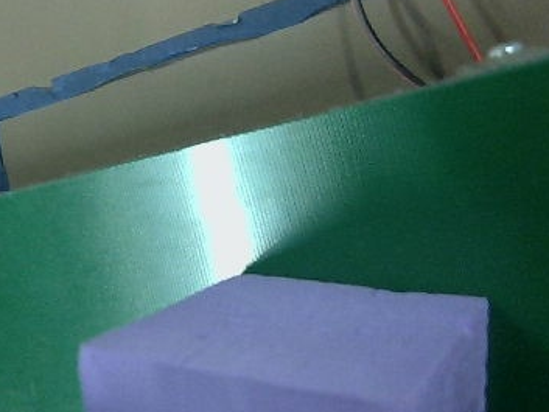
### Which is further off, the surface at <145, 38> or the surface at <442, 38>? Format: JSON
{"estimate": "surface at <145, 38>"}

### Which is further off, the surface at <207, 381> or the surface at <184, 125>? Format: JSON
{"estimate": "surface at <184, 125>"}

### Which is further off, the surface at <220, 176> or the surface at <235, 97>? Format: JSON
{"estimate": "surface at <235, 97>"}

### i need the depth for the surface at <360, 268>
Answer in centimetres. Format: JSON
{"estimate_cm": 16.6}

